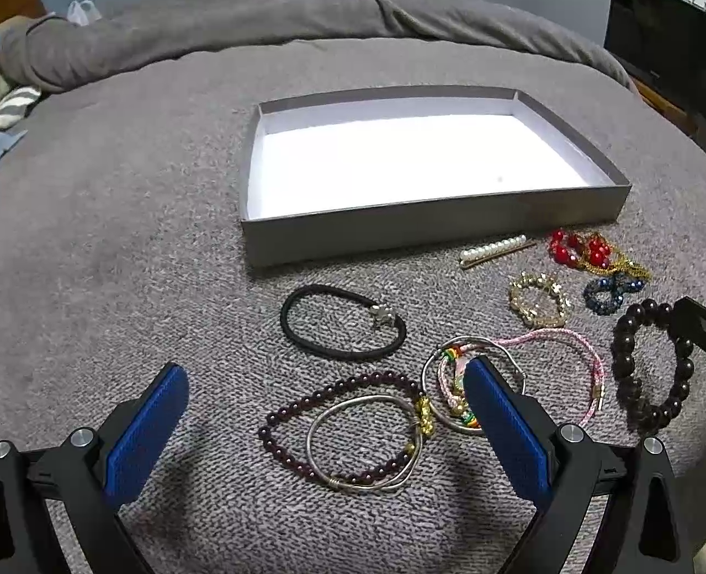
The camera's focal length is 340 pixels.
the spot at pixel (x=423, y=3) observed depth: 0.553 m
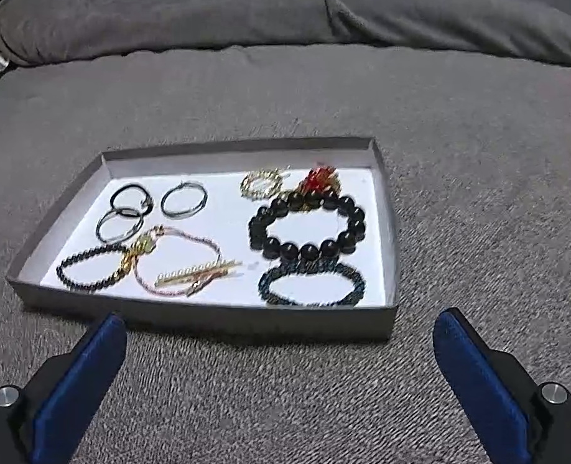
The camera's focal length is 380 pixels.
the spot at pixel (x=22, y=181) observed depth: 0.415 m
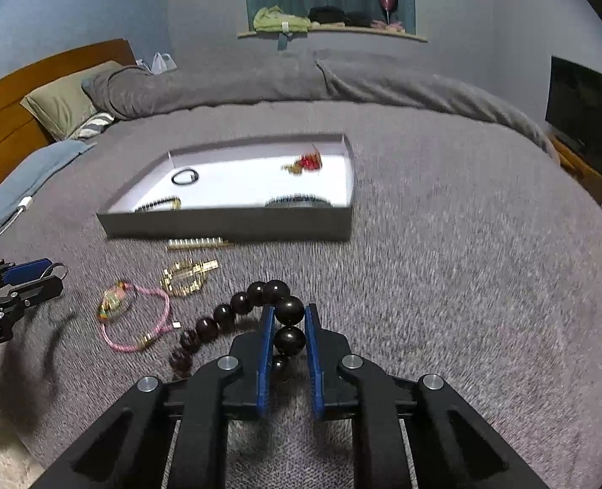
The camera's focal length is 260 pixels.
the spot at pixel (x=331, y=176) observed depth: 0.315 m
